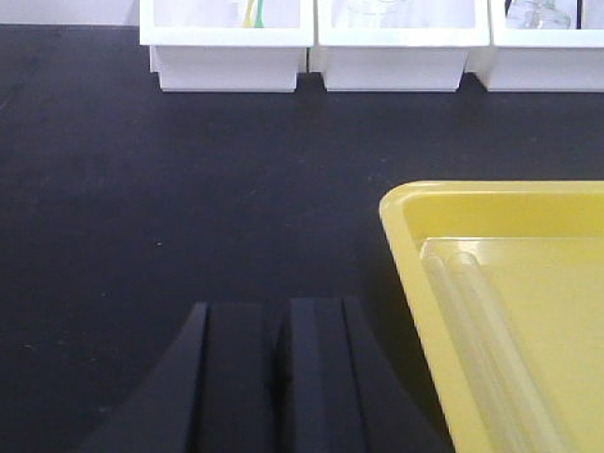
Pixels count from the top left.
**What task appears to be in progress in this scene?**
The task is unclear, but the setup suggests sorting or moving items between containers.

**Give me the depth of the spot at column 563, row 408. (in centimetres) No need to be exact. Just the number.**
31

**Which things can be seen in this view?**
Yellow tray, white bins with items inside, dark surface, dark gripper

**What depth does the camera see the yellow tray @ column 595, row 333 at in centimetres? No need to be exact. Just the number.**
35

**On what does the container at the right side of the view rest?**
A dark, flat surface

**I'd like to know which is nearer the camera: the spot at column 303, row 433 or the spot at column 457, row 190.**
spot at column 303, row 433

